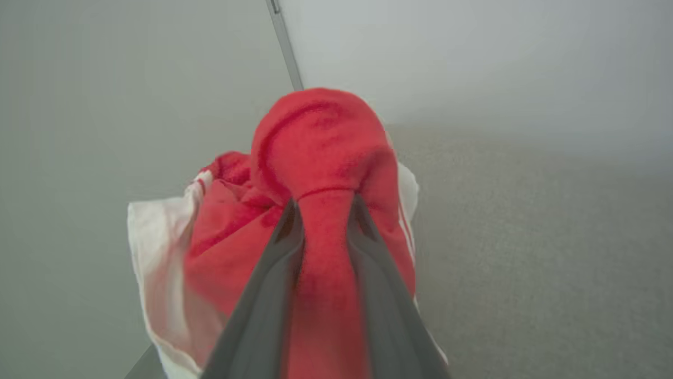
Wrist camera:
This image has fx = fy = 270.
Is pixel column 582, row 73 more remote from the camera than pixel column 94, row 35?
Yes
Point to a pale wall, then give the depth in centimetres.
column 485, row 55, 41.8 centimeters
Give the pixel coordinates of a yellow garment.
Not found
Need depth of pixel column 555, row 78 from the camera. Answer in centimetres.
38.9 centimeters
